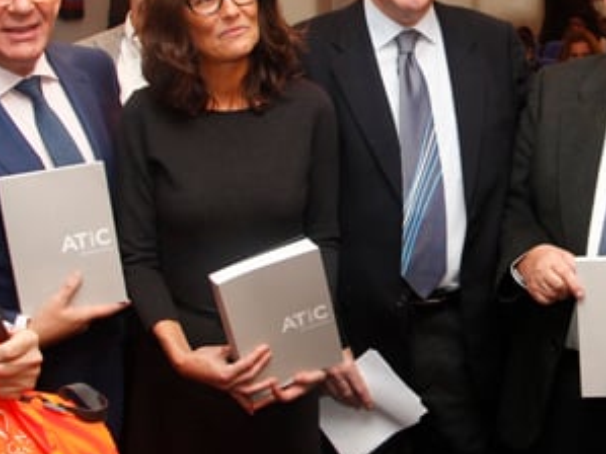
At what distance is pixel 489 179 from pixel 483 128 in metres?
0.11

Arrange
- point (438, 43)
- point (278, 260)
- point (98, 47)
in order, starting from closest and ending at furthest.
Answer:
point (278, 260) → point (438, 43) → point (98, 47)

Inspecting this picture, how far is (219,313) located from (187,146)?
0.33m

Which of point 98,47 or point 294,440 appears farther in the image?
point 98,47

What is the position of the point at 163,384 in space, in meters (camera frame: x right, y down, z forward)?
(-0.27, 0.31, 2.59)

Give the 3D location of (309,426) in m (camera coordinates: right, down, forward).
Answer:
(0.02, 0.40, 2.59)

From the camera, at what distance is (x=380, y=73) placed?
2663 millimetres

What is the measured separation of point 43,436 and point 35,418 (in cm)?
4

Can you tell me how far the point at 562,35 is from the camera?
9633 millimetres

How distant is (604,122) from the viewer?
243 centimetres

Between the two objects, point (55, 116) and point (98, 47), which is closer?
point (55, 116)

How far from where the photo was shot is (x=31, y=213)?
234 cm

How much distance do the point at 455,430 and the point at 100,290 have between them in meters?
0.79

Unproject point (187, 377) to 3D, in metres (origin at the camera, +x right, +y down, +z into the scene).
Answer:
(-0.21, 0.29, 2.52)

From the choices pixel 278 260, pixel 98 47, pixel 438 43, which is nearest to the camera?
pixel 278 260

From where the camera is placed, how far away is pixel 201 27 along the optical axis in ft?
8.04

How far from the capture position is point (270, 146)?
2.47 metres

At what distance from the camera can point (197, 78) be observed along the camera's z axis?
2460 millimetres

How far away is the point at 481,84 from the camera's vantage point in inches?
105

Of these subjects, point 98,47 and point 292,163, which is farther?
point 98,47

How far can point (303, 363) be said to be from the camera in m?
2.41

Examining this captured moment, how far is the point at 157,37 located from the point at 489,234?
770 millimetres

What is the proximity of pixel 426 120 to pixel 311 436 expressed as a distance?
685 millimetres
